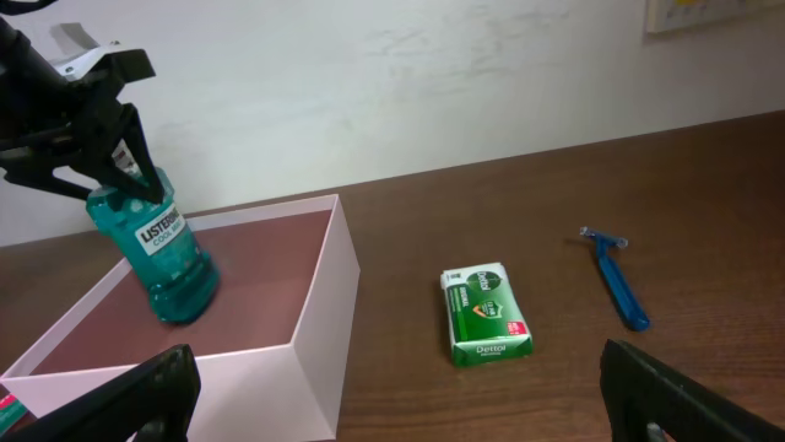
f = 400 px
- If the arm must approach the blue razor at [616, 281] from the side without crossing over the bottle at [166, 257] in the image, should it come from the right or left?
= right
- In the camera view, does sliding the bottle at [166, 257] toward the blue razor at [616, 281] mean moving it right or left?
= right
